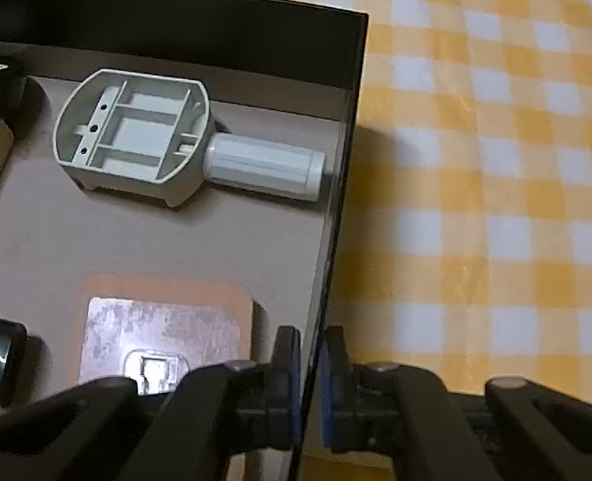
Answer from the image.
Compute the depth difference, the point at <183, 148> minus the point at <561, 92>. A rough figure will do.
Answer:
roughly -4cm
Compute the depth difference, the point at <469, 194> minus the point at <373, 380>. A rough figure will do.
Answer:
roughly 14cm
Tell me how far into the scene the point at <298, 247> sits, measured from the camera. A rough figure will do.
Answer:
roughly 23cm
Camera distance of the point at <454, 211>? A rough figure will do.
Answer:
roughly 24cm
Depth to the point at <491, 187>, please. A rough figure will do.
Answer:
roughly 24cm
